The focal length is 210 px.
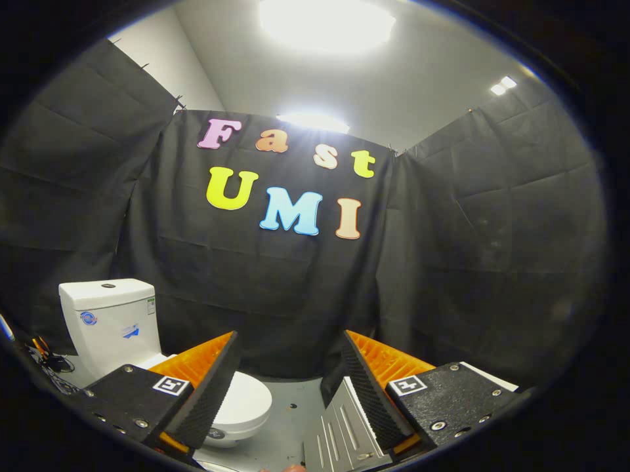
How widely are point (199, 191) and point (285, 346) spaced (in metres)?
1.308

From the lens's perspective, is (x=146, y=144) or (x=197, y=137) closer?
(x=146, y=144)

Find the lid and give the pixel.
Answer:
(247, 401)

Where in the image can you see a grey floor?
[291, 419]

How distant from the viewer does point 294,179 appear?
1397 millimetres

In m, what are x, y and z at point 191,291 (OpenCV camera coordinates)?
(-0.760, 0.398, 1.114)

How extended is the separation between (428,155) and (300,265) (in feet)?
3.978

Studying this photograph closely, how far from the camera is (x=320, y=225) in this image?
136.6 cm

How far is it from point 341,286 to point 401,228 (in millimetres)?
570

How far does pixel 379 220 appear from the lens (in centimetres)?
142.3

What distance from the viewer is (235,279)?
3.907 feet

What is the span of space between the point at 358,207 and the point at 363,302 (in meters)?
0.735

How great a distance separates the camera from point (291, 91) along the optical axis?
214.4 centimetres

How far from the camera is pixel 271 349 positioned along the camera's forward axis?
1.162 metres

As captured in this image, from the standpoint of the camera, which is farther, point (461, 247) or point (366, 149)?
point (366, 149)

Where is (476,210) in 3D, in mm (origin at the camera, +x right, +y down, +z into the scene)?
(760, -137, 759)

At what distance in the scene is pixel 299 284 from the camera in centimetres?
127.1

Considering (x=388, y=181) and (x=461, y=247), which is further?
(x=388, y=181)

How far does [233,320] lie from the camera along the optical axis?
1.143 metres
